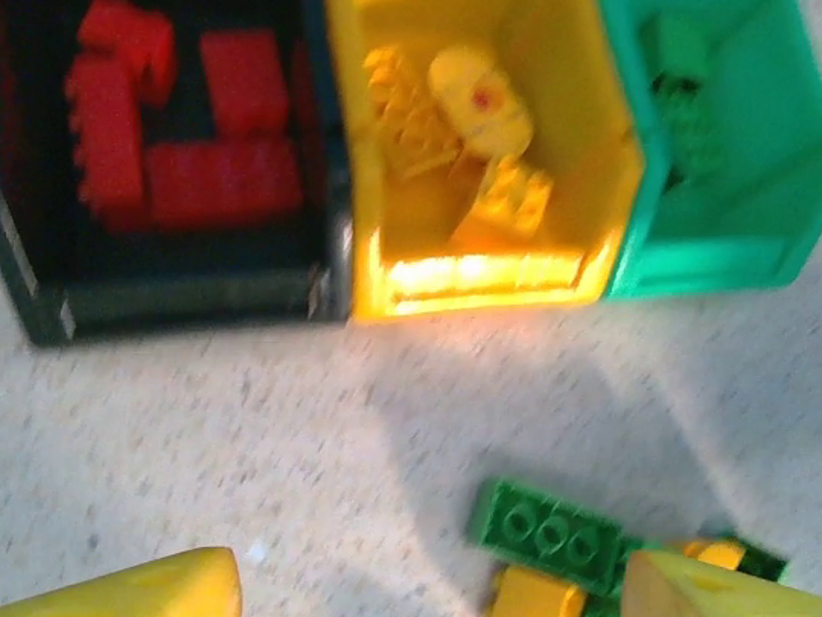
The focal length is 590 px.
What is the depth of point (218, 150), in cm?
25.9
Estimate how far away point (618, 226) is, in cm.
25.9
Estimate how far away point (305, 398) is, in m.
0.27
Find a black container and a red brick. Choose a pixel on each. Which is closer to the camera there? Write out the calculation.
Black container: pixel (78, 281), depth ≈ 21.3 cm
Red brick: pixel (241, 60), depth ≈ 26.0 cm
Comparison: 21.3 < 26.0
Answer: black container
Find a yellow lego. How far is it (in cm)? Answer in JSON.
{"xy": [535, 613], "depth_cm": 24.9}
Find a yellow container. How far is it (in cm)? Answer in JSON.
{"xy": [413, 270], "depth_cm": 24.5}
